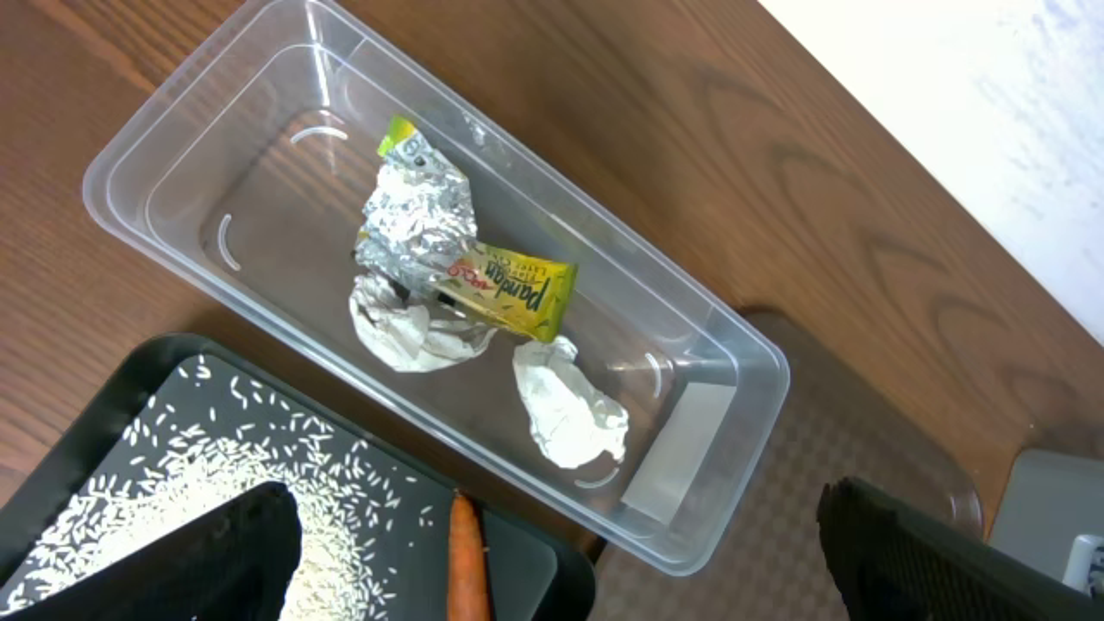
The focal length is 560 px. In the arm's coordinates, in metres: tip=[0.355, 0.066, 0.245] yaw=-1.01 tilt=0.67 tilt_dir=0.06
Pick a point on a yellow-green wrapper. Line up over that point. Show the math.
Yellow-green wrapper: at (509, 288)
Going straight down, the gripper lands at: (406, 420)
Error right in the image ≈ 0.054 m
Error up in the image ≈ 0.073 m
Image right, in the arm's axes = (cos(yaw), sin(yaw)) = (cos(-1.01), sin(-1.01)) = (0.532, -0.847)
Image up, in the arm's axes = (-sin(yaw), cos(yaw)) = (0.847, 0.532)
Move = error right · image right + error up · image up = 0.054 · (0.532, -0.847) + 0.073 · (0.847, 0.532) = (0.091, -0.007) m
Goal = tip + move = (0.355, 0.066) + (0.091, -0.007) = (0.446, 0.059) m
Distance to move = √(0.091² + (-0.007)²) = 0.091 m
Lined up already (within 0.02 m)? 0.091 ≥ 0.02, so no
